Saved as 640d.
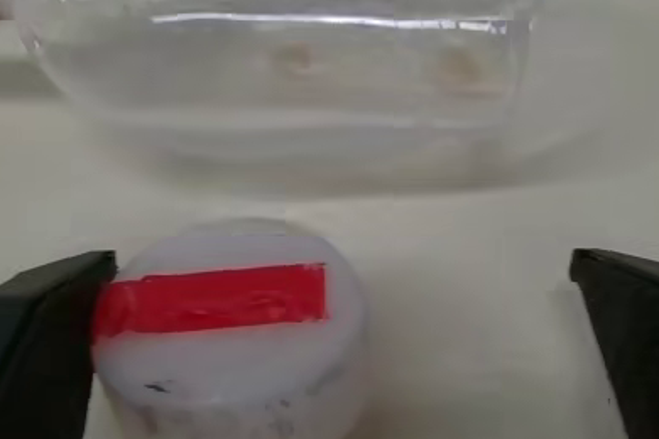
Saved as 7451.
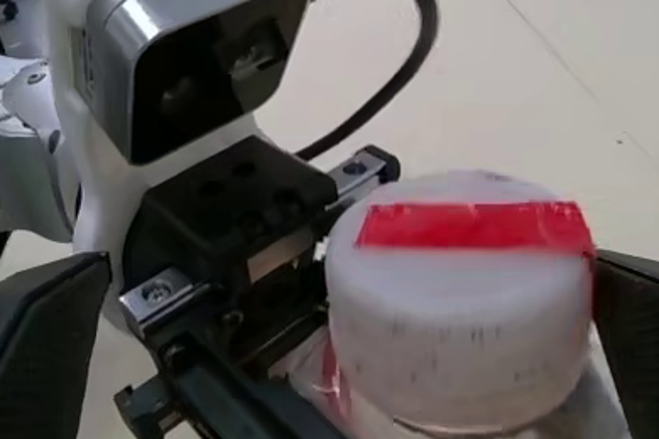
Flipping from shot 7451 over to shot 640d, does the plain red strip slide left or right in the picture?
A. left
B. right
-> A.
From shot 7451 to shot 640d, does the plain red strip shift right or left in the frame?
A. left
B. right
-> A.
